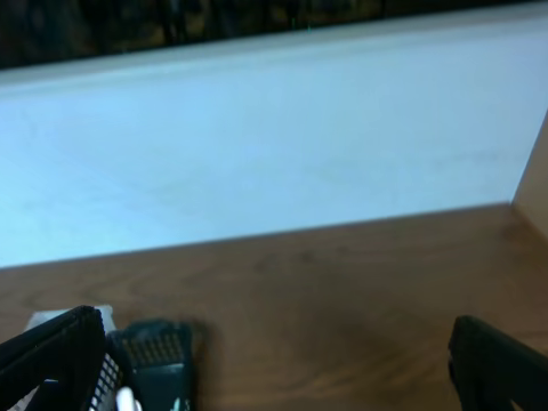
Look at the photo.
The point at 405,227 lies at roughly 761 mm from the camera.
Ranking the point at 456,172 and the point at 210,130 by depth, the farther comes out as the point at 456,172.
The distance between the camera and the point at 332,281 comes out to 670 mm.
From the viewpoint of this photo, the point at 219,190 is 706 mm away.
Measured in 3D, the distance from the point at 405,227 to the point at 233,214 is 354 mm.
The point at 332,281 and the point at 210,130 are 343 mm apart.
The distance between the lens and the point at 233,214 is 744 mm.
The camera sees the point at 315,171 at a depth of 702 mm.
